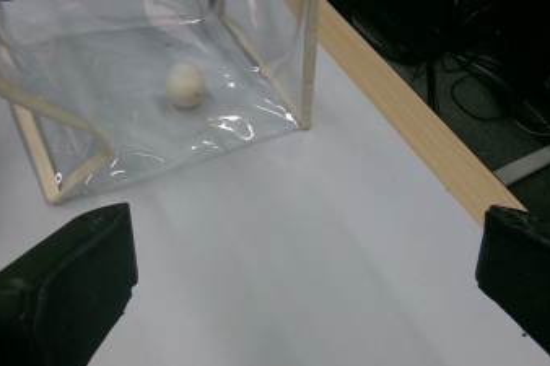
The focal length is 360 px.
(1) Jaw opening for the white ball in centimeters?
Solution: 3.7 cm
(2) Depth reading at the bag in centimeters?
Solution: 36.6 cm
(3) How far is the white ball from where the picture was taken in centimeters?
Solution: 35.4 cm
